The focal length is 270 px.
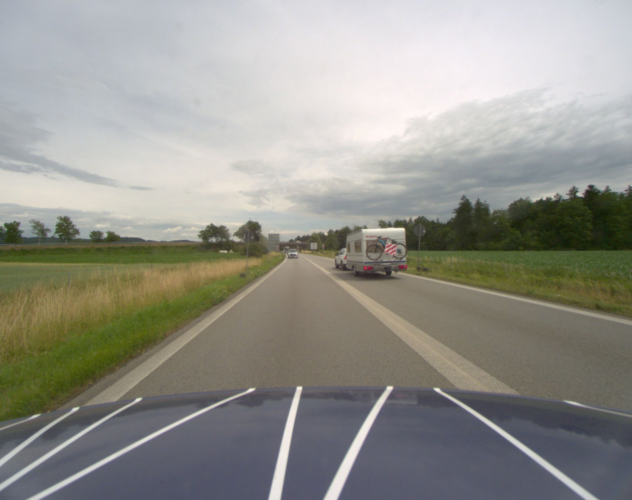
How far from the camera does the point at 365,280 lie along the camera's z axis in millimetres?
12787

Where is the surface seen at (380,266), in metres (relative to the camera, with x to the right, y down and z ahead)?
(2.56, 0.65, 10.83)

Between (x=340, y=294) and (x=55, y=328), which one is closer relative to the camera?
(x=55, y=328)

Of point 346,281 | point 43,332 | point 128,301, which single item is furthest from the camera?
point 346,281

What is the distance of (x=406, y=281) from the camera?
13037 mm

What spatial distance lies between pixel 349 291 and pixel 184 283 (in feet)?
28.5

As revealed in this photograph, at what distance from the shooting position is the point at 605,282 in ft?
45.5

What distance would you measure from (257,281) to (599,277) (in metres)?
19.6

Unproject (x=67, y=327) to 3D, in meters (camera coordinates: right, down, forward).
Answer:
(-5.73, 1.78, 5.81)

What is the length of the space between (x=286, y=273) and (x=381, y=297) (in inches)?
447

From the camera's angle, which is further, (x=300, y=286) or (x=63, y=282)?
(x=63, y=282)

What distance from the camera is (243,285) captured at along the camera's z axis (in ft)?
41.3

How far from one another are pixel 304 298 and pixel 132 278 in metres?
11.6

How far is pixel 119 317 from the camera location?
719 centimetres

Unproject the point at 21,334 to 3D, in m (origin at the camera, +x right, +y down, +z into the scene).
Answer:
(-5.65, 1.61, 4.77)

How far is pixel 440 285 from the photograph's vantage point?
37.7 ft

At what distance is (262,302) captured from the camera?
8681 millimetres

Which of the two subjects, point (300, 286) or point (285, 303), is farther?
point (300, 286)

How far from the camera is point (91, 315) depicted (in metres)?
6.40

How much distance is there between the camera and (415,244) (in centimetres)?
1043

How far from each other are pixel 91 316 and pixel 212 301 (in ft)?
9.67

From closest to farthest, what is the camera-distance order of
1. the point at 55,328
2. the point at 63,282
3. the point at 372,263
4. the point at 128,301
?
the point at 55,328 < the point at 128,301 < the point at 372,263 < the point at 63,282

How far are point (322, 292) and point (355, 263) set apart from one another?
4.54 m
